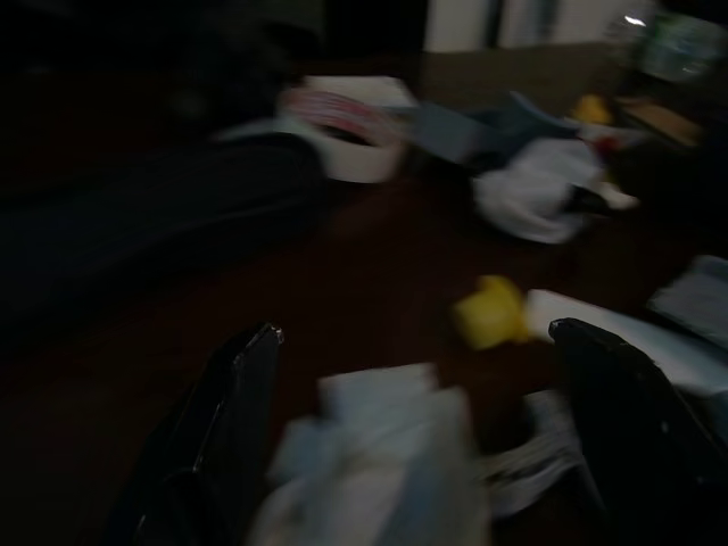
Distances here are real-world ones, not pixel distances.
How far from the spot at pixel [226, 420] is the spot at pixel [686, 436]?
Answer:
The distance is about 2.8 in.
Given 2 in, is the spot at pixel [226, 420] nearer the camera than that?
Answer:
No
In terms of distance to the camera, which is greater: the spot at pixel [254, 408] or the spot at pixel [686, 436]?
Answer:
Probably the spot at pixel [254, 408].
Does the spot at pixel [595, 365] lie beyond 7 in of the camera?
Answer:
No
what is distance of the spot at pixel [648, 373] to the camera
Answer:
That's 3.1 in.
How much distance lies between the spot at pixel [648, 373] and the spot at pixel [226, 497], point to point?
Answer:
Roughly 2.9 in in a straight line.
